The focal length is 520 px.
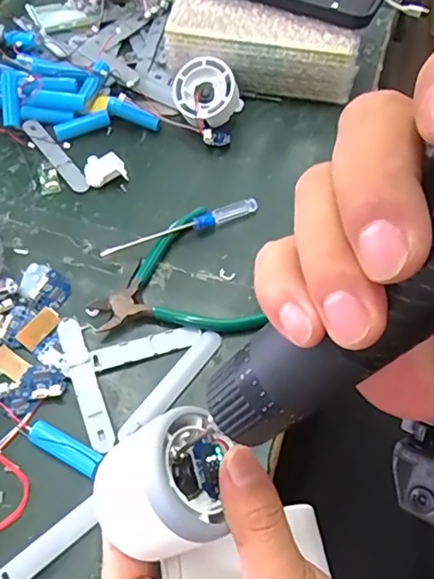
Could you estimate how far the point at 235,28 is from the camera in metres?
0.453

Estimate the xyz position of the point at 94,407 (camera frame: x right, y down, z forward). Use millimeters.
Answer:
(-79, 76, 331)

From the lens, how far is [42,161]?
43.9cm

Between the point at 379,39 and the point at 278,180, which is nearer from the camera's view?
the point at 278,180

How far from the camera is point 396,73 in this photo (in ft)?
3.473

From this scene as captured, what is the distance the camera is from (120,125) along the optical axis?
1.523 feet

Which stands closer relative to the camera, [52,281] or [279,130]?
[52,281]

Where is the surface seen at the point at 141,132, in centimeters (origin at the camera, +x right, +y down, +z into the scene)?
(-6.7, -14.1, 46.4)

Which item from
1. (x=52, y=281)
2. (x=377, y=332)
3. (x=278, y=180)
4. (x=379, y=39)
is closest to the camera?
(x=377, y=332)

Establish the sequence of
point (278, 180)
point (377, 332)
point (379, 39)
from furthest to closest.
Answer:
point (379, 39) → point (278, 180) → point (377, 332)

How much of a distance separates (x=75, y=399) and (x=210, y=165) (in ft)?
0.738

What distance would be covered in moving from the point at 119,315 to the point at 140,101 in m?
0.226

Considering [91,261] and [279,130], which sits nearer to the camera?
[91,261]

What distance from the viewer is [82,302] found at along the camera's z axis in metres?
0.370

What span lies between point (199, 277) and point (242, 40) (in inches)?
8.56

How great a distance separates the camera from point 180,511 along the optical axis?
0.698 ft

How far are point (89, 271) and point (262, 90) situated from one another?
23.7 centimetres

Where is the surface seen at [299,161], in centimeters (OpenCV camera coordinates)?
(6.8, -10.7, 43.3)

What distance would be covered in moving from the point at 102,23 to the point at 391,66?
73.1 cm

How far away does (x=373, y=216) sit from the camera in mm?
132

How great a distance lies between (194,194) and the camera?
426 millimetres

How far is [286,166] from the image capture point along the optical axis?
43.5 cm

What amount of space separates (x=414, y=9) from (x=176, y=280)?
15.55 inches
